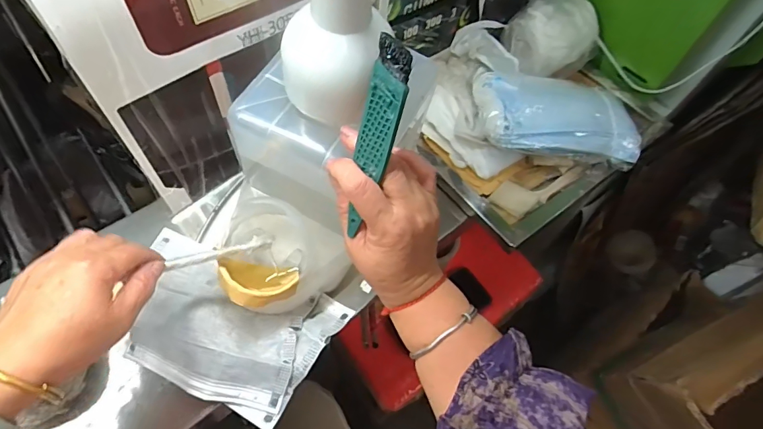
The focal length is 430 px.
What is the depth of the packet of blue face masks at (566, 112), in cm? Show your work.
Edges: (474, 103), (636, 127)
Physical size across the line of sight ≈ 20.0 cm
Apparent size = √((636 - 474)² + (127 - 103)²) = 164 px
Depth = focal length × physical size / apparent size = 430 × 20.0 / 164 = 52.4 cm
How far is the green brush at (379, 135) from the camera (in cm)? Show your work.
Edges: (399, 41), (354, 237)
Physical size across the line of sight ≈ 14.0 cm
Apparent size = √((399 - 354)² + (237 - 41)²) = 201 px
Depth = focal length × physical size / apparent size = 430 × 14.0 / 201 = 30.0 cm
